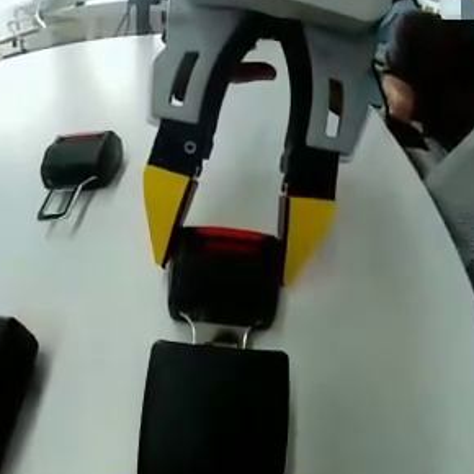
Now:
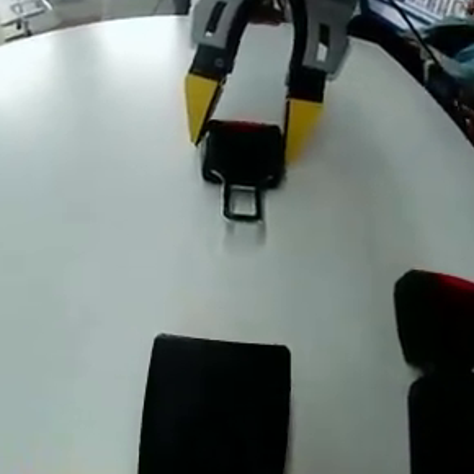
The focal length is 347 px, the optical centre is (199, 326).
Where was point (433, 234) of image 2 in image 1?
hidden
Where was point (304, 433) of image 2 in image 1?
[58, 390]
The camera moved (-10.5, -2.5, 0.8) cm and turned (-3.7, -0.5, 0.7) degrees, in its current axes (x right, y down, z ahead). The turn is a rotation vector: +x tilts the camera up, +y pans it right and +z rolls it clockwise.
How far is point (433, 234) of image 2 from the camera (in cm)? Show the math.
In image 1: hidden, so can't triangulate
Depth ≈ 19.1 cm
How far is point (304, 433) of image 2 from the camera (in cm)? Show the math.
In image 1: (58, 390)
Lens distortion: too large to triangulate
Depth ≈ 13.8 cm
